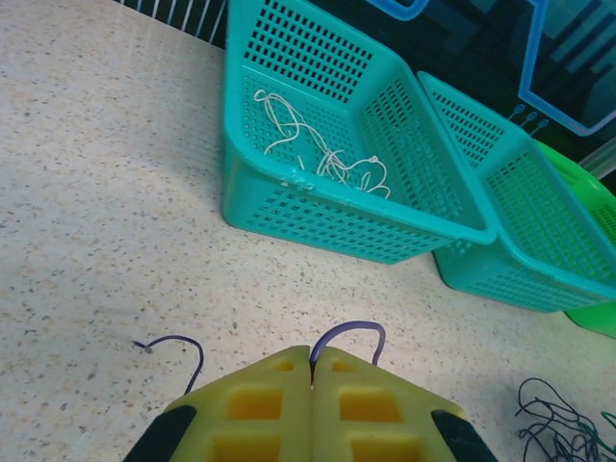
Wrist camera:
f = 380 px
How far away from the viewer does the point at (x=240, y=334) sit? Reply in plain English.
About 0.271 meters.

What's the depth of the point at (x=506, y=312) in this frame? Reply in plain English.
0.469 meters.

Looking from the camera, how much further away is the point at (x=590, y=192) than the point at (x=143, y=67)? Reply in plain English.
The point at (x=590, y=192) is 0.351 meters farther back.

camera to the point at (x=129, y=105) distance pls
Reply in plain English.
The camera is 0.355 meters from the point at (x=129, y=105).

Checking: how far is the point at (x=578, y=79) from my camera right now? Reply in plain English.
Approximately 0.626 meters.

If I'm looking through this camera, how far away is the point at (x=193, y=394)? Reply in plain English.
0.068 meters from the camera.

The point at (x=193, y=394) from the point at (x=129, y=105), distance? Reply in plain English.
About 0.356 meters, straight-line.

